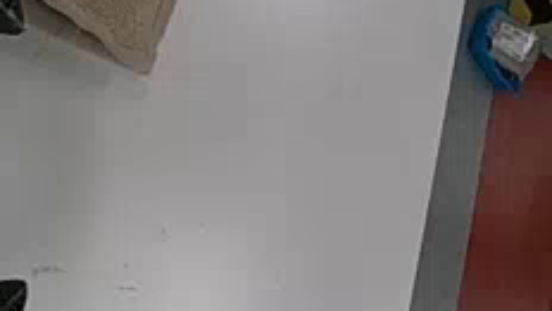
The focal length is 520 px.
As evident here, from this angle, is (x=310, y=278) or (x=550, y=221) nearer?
(x=310, y=278)

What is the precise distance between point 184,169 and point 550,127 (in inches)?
102.38

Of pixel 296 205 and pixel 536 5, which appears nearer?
pixel 296 205

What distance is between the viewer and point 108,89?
27.9 centimetres

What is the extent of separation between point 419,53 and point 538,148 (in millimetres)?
2273

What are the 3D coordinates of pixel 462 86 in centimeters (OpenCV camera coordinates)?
(70.1, -26.2, 203.1)

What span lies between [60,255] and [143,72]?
0.11m

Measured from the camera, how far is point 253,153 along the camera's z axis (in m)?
0.35

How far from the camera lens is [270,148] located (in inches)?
14.06

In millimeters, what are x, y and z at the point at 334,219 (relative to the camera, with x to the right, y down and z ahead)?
(43, 49, 401)

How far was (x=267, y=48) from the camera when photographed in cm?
35.4

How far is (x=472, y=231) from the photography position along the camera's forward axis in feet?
6.90

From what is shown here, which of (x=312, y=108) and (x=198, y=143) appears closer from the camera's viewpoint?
(x=198, y=143)

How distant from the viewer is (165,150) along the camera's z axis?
0.30 meters

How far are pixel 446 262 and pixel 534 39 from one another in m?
0.91

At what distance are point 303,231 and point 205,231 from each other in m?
0.09

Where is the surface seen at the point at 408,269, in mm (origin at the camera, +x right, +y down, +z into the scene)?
(114, 100, 463)

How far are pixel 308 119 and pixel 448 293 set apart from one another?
1819 millimetres

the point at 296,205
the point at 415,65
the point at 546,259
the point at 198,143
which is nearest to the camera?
the point at 198,143

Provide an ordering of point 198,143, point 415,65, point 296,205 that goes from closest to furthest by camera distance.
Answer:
point 198,143 < point 296,205 < point 415,65

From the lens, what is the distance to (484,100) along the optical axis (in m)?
2.13

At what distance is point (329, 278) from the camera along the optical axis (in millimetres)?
400

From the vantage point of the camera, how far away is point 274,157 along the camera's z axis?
1.183ft
